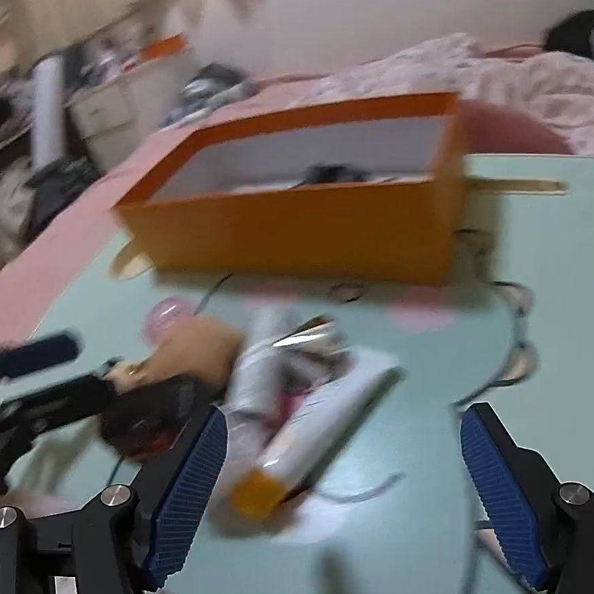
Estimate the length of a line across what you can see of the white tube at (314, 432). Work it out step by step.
Physical size ≈ 2.0 cm
Opposite edges: (293, 415), (331, 446)
Size in pixels = sqrt((331 - 293)^2 + (446 - 415)^2) = 49 px
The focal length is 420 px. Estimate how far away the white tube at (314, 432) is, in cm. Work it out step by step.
Depth = focal length * physical size / size in pixels = 420 * 2.0 / 49 = 17.1 cm
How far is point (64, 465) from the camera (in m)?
0.20
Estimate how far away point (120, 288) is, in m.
0.32
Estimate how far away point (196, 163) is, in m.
0.35
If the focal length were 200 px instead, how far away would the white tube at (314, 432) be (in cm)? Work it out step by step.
Depth = focal length * physical size / size in pixels = 200 * 2.0 / 49 = 8.2 cm
